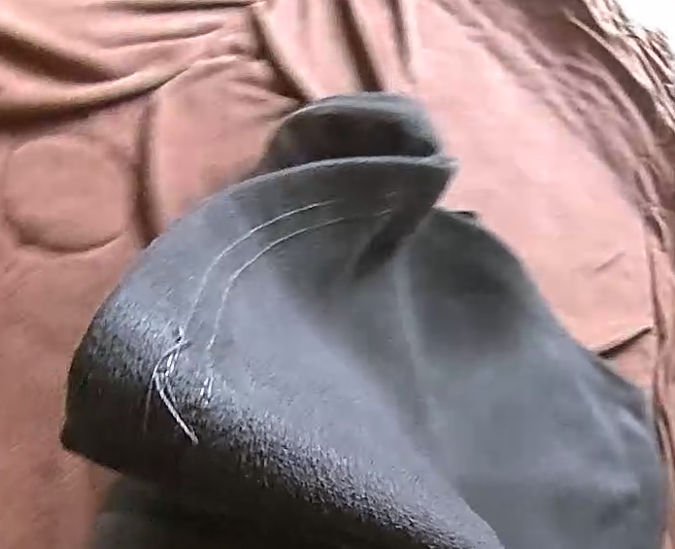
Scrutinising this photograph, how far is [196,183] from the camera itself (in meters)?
0.226

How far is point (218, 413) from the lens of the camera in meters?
0.072

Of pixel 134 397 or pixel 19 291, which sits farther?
pixel 19 291

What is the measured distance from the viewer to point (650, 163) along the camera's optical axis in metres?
0.521

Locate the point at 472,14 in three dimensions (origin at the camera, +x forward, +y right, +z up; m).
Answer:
(0.438, 0.091, 0.211)

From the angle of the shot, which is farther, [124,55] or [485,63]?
[485,63]

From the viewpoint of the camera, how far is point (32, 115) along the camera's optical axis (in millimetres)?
201

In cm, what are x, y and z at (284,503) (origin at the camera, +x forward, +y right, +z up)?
(7.0, -0.7, -2.8)

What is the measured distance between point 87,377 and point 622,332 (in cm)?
38.1

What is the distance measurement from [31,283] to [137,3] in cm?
14.4

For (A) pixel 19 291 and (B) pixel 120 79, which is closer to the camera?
(A) pixel 19 291

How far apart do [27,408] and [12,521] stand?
3.2cm

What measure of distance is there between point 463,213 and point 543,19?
323 millimetres

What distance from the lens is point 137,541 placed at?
0.512ft

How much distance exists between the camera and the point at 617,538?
0.848 feet

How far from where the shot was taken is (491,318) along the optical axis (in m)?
0.269

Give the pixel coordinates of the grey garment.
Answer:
(337, 355)

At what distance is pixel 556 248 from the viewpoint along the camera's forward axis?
0.369 m
